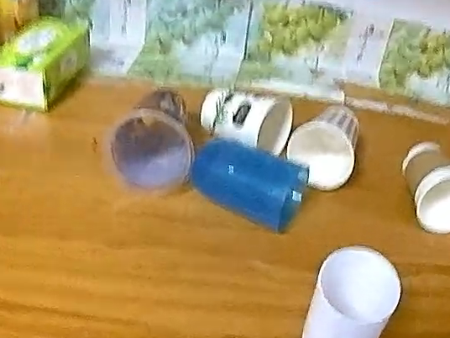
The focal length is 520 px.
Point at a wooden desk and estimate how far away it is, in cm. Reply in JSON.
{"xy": [49, 275], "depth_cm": 41.1}
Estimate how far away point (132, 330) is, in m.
0.39
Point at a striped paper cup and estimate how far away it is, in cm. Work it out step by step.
Location: (324, 150)
Edge pixels: (308, 121), (353, 174)
Apparent size = sqrt((353 - 308)^2 + (174 - 121)^2) = 70 px
Real size: about 7.3 cm
Distance = focal length * real size / apparent size = 520 * 7.3 / 70 = 54.2 cm
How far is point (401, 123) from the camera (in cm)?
69.6
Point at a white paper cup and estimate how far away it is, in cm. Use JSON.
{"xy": [440, 188], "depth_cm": 51.7}
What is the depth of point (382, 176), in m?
0.60
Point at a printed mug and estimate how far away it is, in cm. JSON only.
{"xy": [247, 117], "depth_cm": 53.5}
